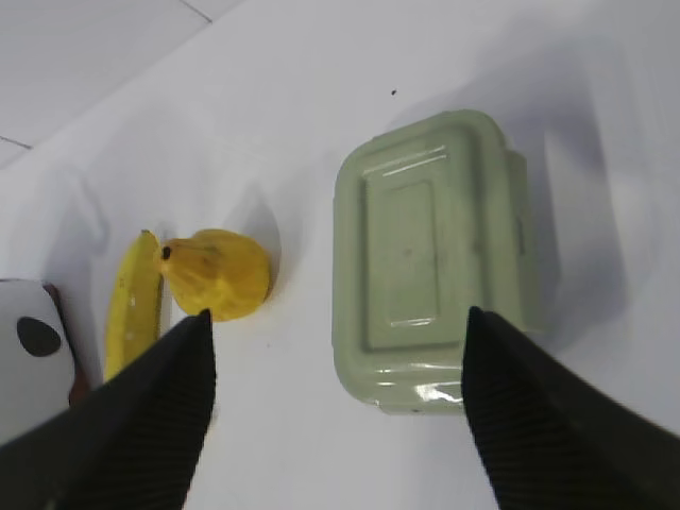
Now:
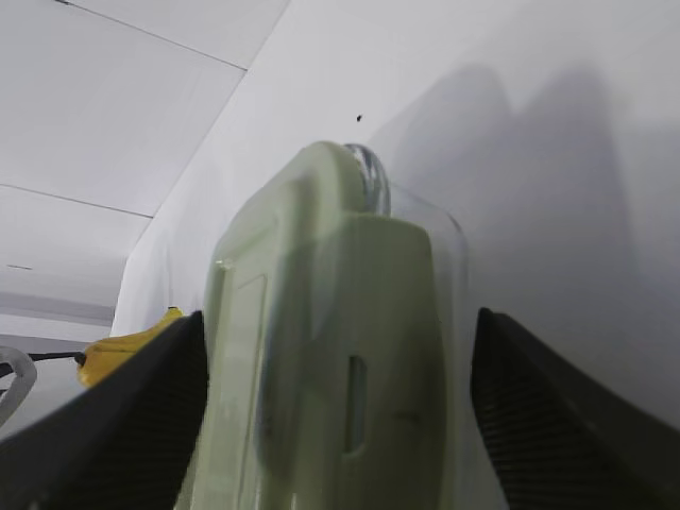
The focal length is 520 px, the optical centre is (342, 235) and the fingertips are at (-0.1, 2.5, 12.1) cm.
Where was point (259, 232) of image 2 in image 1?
[413, 157]
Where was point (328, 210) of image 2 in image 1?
[491, 146]
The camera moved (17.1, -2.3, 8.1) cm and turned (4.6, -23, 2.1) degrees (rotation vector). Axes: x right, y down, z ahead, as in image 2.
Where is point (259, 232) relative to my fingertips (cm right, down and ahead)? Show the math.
In image 1: (413, 157)
Lens distortion: small
With the camera's turn undone = (413, 157) rotated by (-4.6, 23, -2.1) degrees = (647, 184)
Disparity in x = 647 - 259 = 388 px
Pixels from centre = 647 - 342 = 305 px
Depth = (focal length * move right - pixels from centre * move ahead) / disparity = (520 * 17.1 - 305 * 8.1) / 388 = (8892 - 2470.5) / 388 = 6421.5 / 388 = 16.6 cm
Right of the camera = (x - centre x) * depth / focal length = (259 - 342) * 16.6 / 520 = -2.6 cm
Down from the camera = (y - centre y) * depth / focal length = (232 - 235) * 16.6 / 520 = -0.1 cm
From the fingertips = (right, down, depth) - fingertips = (-2.6, -0.1, 16.6) - (-0.1, 2.5, 12.1) = (-2.5, -2.6, 4.5) cm
Between the fingers? no
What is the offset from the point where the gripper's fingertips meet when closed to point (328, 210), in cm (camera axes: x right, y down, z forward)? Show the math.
In image 1: (491, 146)
Lens distortion: small
With the camera's turn undone = (491, 146) rotated by (-4.6, 23, -2.1) degrees = (755, 162)
Disparity in x = 755 - 328 = 427 px
Pixels from centre = 755 - 342 = 413 px
Depth = (focal length * move right - pixels from centre * move ahead) / disparity = (520 * 17.1 - 413 * 8.1) / 427 = (8892 - 3345.3) / 427 = 5546.7 / 427 = 13.0 cm
Right of the camera = (x - centre x) * depth / focal length = (328 - 342) * 13.0 / 520 = -0.3 cm
Down from the camera = (y - centre y) * depth / focal length = (210 - 235) * 13.0 / 520 = -0.6 cm
From the fingertips = (right, down, depth) - fingertips = (-0.3, -0.6, 13.0) - (-0.1, 2.5, 12.1) = (-0.2, -3.1, 0.9) cm
Between the fingers? no
